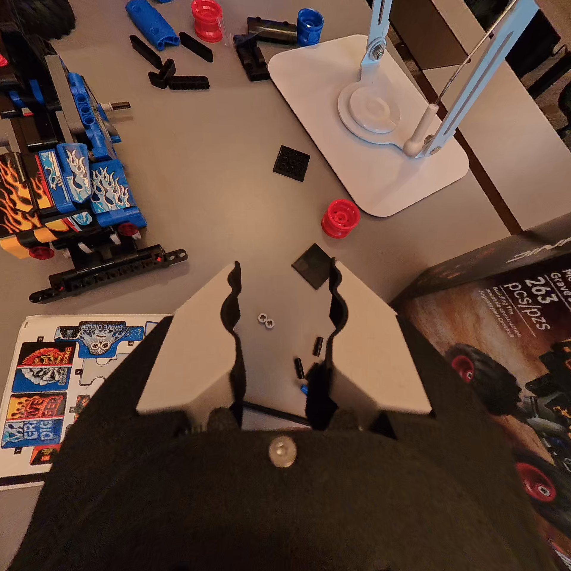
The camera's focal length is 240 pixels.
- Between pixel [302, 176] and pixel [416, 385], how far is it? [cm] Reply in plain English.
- Around 22.3 cm, point to point.
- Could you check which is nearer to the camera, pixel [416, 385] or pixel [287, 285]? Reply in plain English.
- Closer: pixel [416, 385]
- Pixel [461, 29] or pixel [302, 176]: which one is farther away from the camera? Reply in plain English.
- It would be pixel [461, 29].
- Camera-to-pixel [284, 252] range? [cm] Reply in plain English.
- About 21.9 cm from the camera.
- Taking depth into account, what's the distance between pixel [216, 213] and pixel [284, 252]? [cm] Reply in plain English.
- I'd say 7.1 cm.
